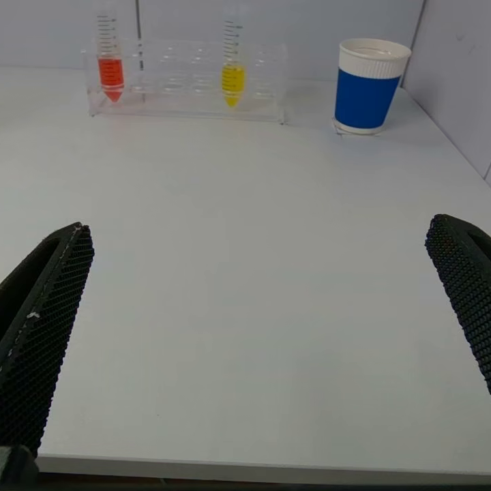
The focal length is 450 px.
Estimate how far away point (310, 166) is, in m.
0.45
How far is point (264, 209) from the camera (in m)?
0.39
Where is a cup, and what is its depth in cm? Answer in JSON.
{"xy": [372, 62], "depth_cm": 46.0}
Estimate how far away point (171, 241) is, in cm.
34.8
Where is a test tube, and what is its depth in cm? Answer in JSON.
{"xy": [111, 77], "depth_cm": 51.7}
